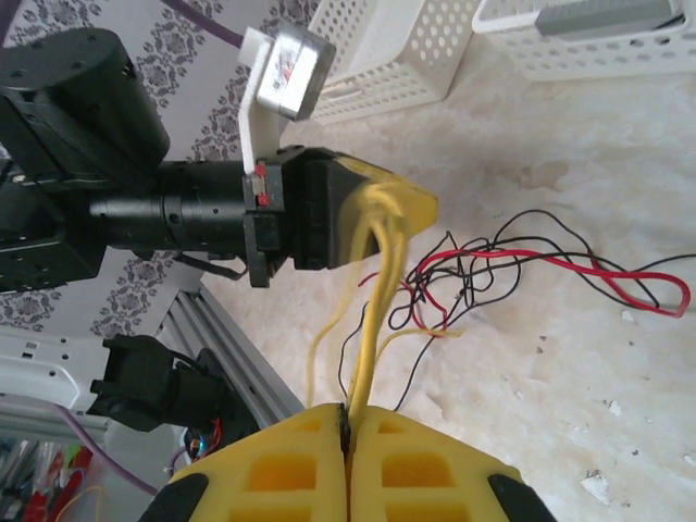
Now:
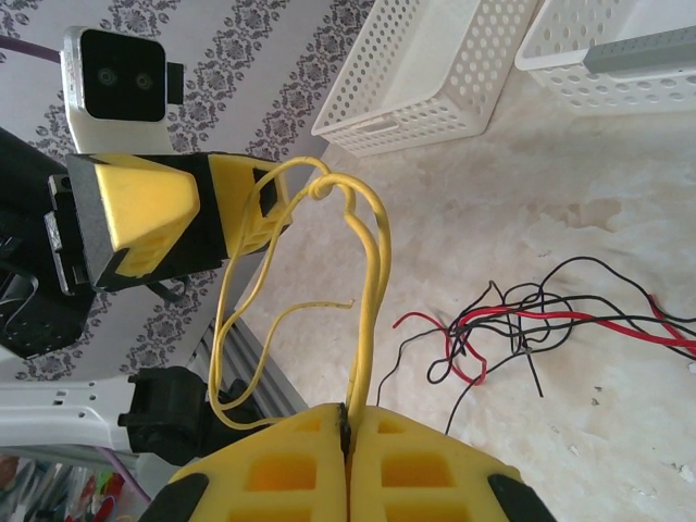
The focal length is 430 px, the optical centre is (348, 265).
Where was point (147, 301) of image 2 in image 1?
[109, 273]
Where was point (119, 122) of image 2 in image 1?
moved
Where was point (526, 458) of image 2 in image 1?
[477, 404]
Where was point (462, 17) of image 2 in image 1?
out of view
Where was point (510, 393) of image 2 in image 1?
[464, 346]
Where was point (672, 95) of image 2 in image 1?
[617, 59]
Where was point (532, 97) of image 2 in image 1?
[491, 63]
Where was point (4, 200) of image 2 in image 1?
moved
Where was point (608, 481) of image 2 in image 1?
[548, 420]
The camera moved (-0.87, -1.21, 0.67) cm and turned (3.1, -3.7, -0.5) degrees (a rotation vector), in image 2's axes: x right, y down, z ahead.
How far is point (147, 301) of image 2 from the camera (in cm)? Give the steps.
Match in image 1: (109, 273)
Lens distortion: small
With the camera's turn undone = (109, 273) rotated by (-3.1, 3.7, 0.5) degrees = (143, 294)
Parallax in y = 294 - 301 = -7 px, too small to triangulate
Depth ≈ 73.2 cm
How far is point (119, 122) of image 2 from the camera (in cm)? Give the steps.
Match in image 1: it moved, so can't triangulate
Depth ≈ 21.8 cm
